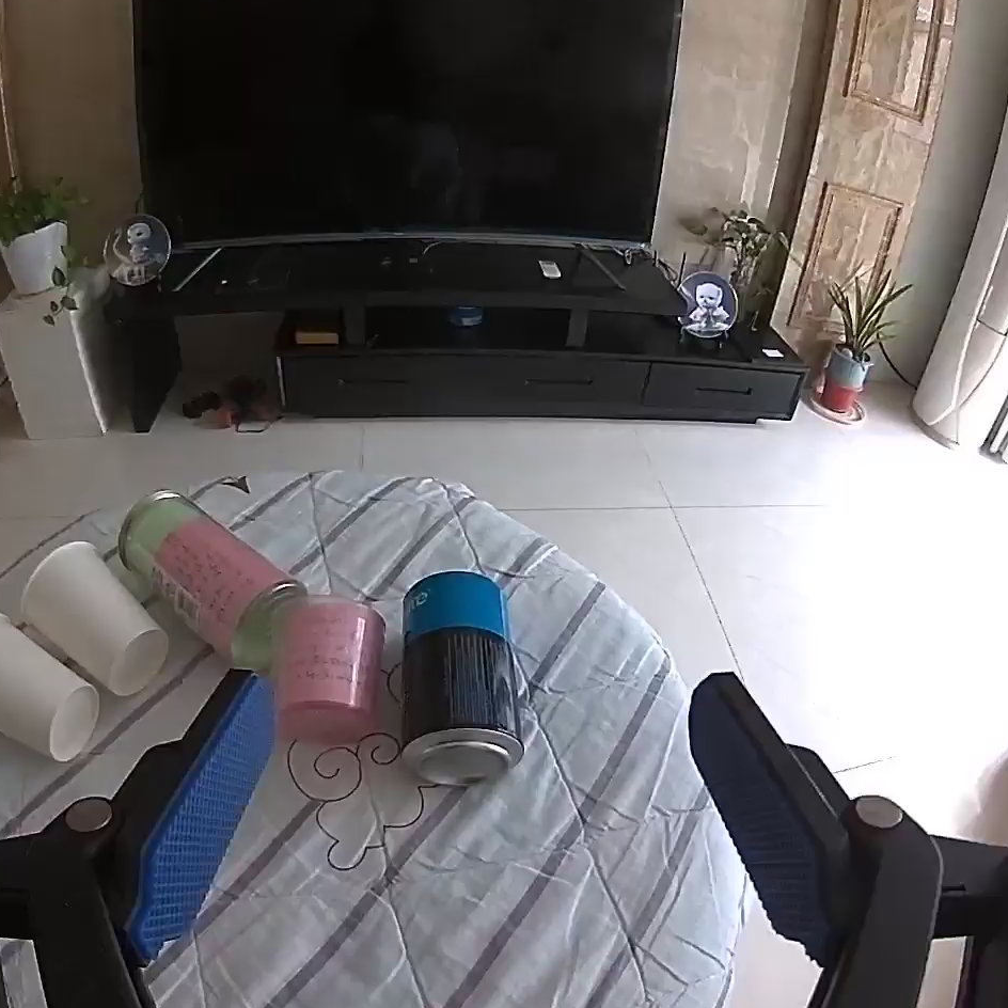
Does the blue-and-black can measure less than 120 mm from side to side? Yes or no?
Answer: yes
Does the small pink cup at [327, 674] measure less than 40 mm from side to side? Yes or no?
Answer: no
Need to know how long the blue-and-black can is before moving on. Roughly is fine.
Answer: 122 mm
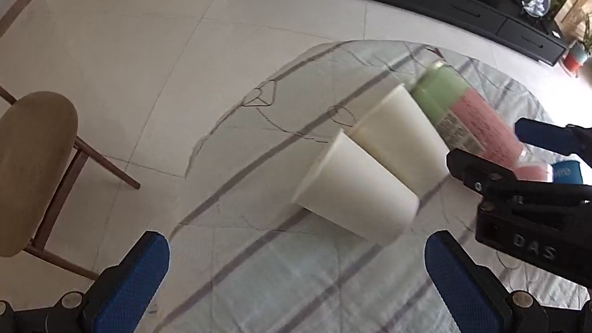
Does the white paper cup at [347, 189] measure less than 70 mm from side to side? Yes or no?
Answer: yes
